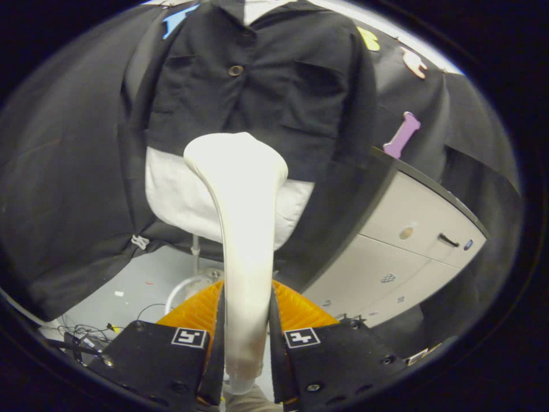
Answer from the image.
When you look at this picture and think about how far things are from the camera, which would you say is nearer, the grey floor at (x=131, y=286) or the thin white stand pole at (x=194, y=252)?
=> The thin white stand pole
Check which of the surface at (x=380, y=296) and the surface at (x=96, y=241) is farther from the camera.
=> The surface at (x=96, y=241)
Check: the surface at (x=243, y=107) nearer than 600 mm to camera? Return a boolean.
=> True
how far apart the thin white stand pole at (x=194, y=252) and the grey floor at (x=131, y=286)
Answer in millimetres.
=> 766 mm
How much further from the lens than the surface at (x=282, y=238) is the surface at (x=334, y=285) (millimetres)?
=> 87 mm
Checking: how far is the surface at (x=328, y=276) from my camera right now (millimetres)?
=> 410 mm
